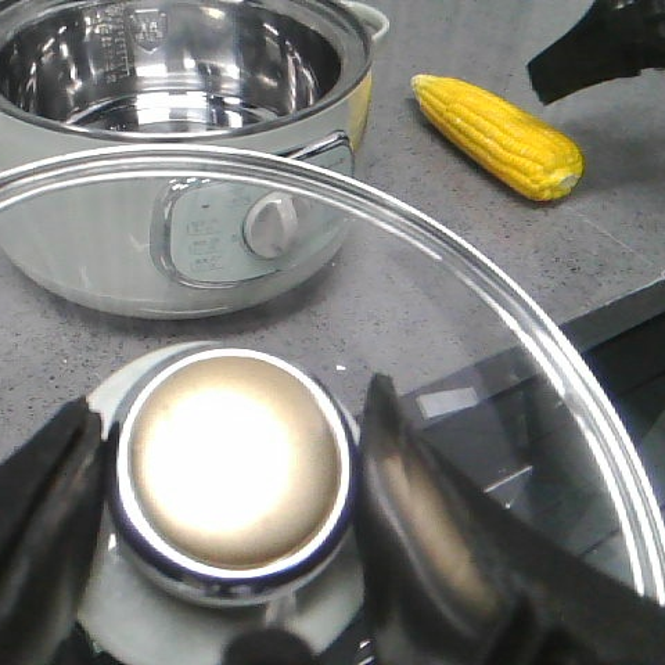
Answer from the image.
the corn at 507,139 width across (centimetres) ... 5.0
